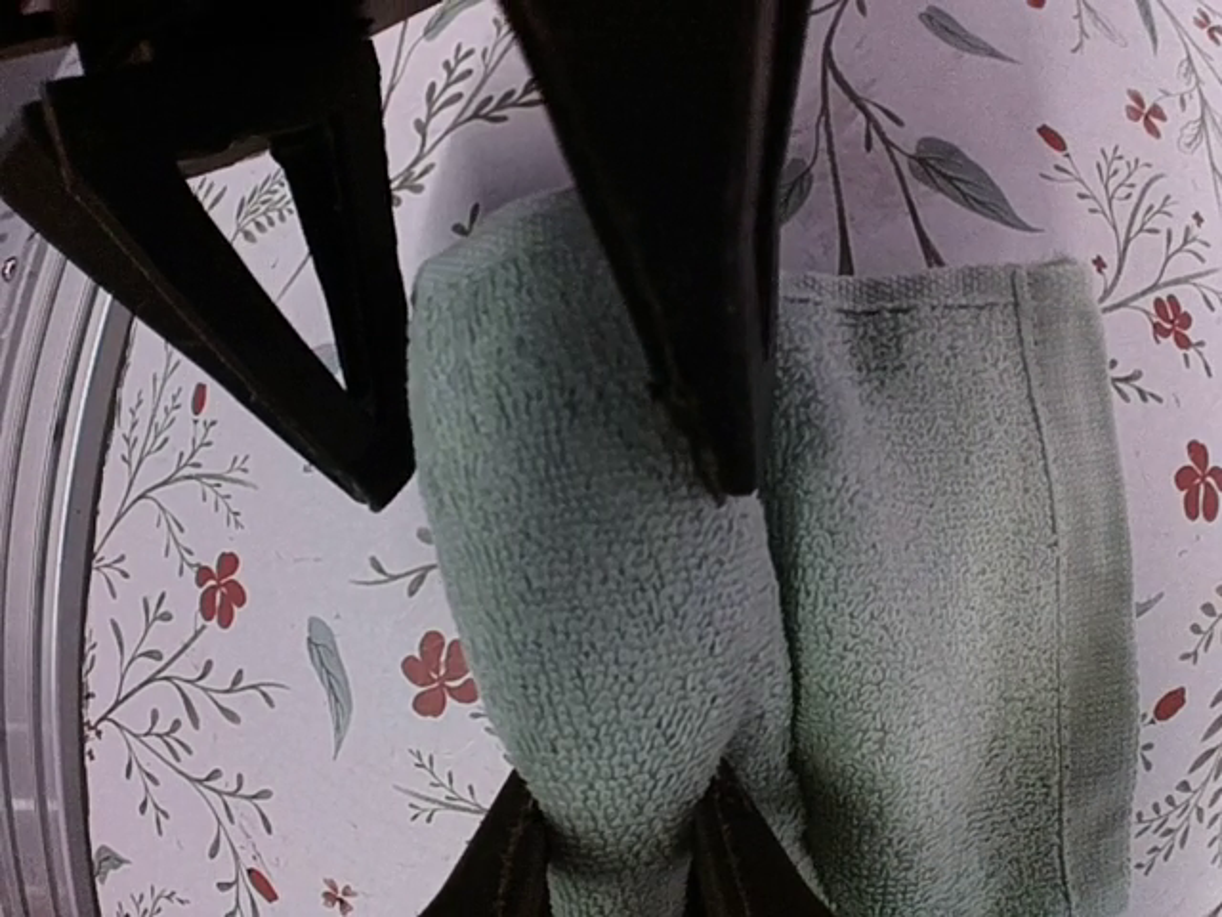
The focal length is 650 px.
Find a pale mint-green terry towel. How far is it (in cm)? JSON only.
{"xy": [951, 715], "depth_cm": 9.4}
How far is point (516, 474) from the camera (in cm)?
7.3
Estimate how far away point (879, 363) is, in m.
0.11
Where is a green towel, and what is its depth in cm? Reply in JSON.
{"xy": [617, 610], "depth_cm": 7.0}
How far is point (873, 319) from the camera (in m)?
0.11
